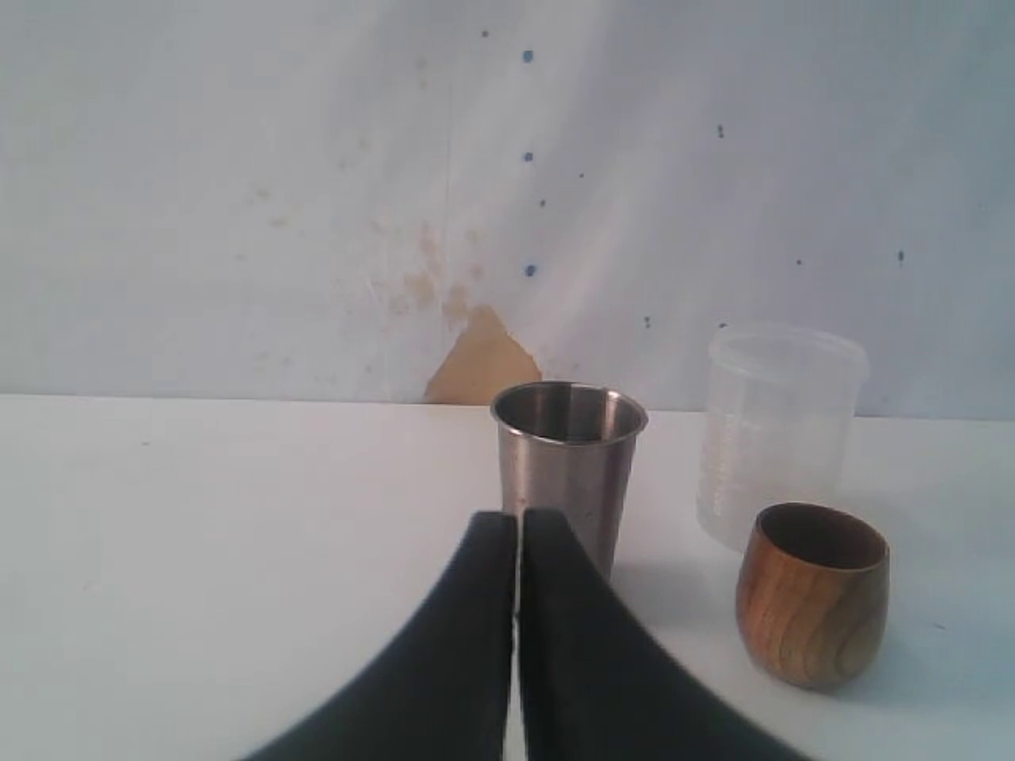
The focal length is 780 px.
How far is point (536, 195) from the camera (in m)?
0.70
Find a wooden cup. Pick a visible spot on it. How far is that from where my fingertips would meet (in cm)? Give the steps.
Where the fingertips would meet: at (516, 554), depth ≈ 12.0 cm
Wooden cup: at (812, 587), depth ≈ 38.2 cm
Forward = object depth - fingertip depth = 38.2 - 12.0 = 26.2 cm
Right of the fingertips ≈ 14.8 cm
Down from the fingertips ≈ 8.5 cm
Distance = √(forward² + right² + down²) = √(26.2² + 14.8² + 8.5²) = 31.3 cm
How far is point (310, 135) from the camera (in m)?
0.68
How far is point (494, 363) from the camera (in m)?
0.75
